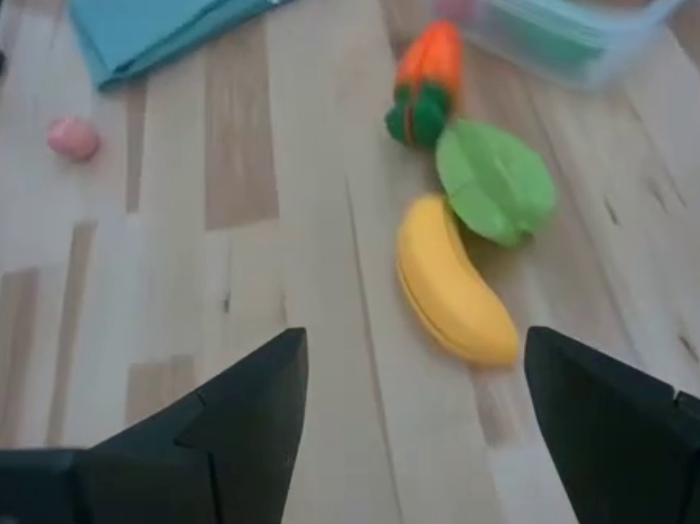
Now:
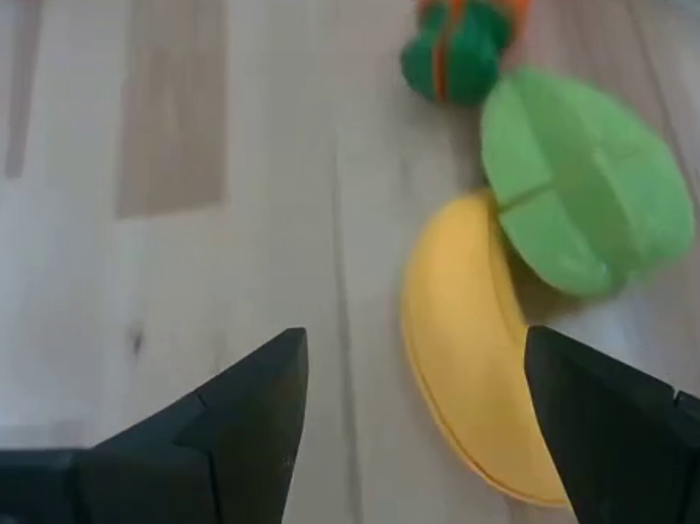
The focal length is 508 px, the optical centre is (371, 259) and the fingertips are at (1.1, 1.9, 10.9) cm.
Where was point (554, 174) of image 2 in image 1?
[475, 174]
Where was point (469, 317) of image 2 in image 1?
[437, 263]
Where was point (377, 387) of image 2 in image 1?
[385, 318]
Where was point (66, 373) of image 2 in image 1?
[177, 328]
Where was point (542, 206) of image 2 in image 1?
[470, 191]
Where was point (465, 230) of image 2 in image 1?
[430, 214]
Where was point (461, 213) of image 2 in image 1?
[427, 206]
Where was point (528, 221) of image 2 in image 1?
[464, 200]
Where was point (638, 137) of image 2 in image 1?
[520, 151]
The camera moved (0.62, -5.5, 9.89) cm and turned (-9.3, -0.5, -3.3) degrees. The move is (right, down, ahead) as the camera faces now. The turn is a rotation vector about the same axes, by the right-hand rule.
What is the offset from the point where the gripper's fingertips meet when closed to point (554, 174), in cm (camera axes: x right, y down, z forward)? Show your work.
Match in image 1: (475, 174)
Lens distortion: small
With the camera's turn undone = (475, 174) rotated by (9.3, 0.5, 3.3) degrees = (491, 93)
Shift in y = 93 − 174 = -81 px
Pixels from centre = 93 − 259 = -166 px
Depth = (focal length × move down − pixels from centre × move ahead) ÷ shift = (508 × (-5.5) − (-166) × 9.89) ÷ (-81) = (-2794 − (-1641.74)) ÷ (-81) = -1152.26 ÷ (-81) = 14.2 cm
Right of the camera = (x − centre x) × depth ÷ focal length = (554 − 371) × 14.2 ÷ 508 = 5.1 cm
Down from the camera = (y − centre y) × depth ÷ focal length = (174 − 259) × 14.2 ÷ 508 = -2.4 cm
Offset = (right, down, depth) − fingertips = (5.1, -2.4, 14.2) − (1.1, 1.9, 10.9) = (4.0, -4.3, 3.3) cm
Would the fingertips close on that exact spot? no
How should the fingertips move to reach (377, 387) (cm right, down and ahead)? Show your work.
Match in image 1: (385, 318)
Lens distortion: small
With the camera's turn undone = (385, 318) rotated by (9.3, 0.5, 3.3) degrees = (388, 236)
Shift in y = 236 − 387 = -151 px
Pixels from centre = 236 − 259 = -23 px
Depth = (focal length × move down − pixels from centre × move ahead) ÷ shift = (508 × (-5.5) − (-23) × 9.89) ÷ (-151) = (-2794 − (-227.47)) ÷ (-151) = -2566.53 ÷ (-151) = 17.0 cm
Right of the camera = (x − centre x) × depth ÷ focal length = (377 − 371) × 17.0 ÷ 508 = 0.2 cm
Down from the camera = (y − centre y) × depth ÷ focal length = (387 − 259) × 17.0 ÷ 508 = 4.3 cm
Offset = (right, down, depth) − fingertips = (0.2, 4.3, 17.0) − (1.1, 1.9, 10.9) = (-0.9, 2.4, 6.1) cm
Would the fingertips close on that exact spot? no
